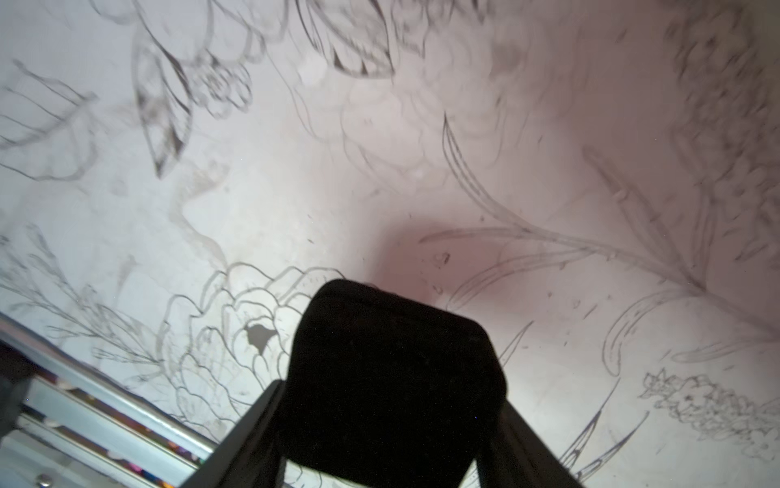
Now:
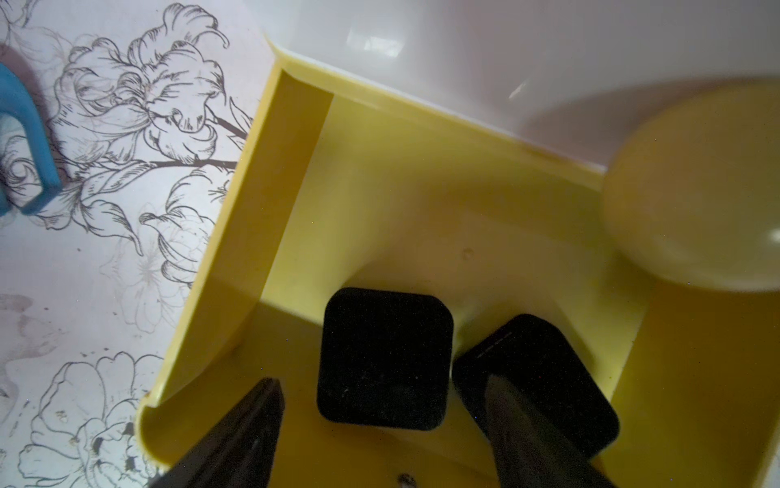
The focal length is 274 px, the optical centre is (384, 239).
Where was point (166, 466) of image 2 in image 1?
moved
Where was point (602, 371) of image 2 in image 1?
out of view
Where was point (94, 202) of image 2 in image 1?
out of view
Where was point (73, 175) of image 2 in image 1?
out of view
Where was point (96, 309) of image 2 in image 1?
out of view
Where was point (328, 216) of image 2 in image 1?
out of view
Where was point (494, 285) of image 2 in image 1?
out of view
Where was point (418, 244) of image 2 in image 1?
out of view
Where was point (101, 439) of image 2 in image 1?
out of view
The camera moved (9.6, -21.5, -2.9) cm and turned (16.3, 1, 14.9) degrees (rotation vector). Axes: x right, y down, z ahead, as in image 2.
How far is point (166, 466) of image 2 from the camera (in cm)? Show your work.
In image 1: it moved, so can't triangulate
Depth ~ 8.5 cm
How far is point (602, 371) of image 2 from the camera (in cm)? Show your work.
In image 1: out of view, so can't triangulate
Depth ~ 14.4 cm
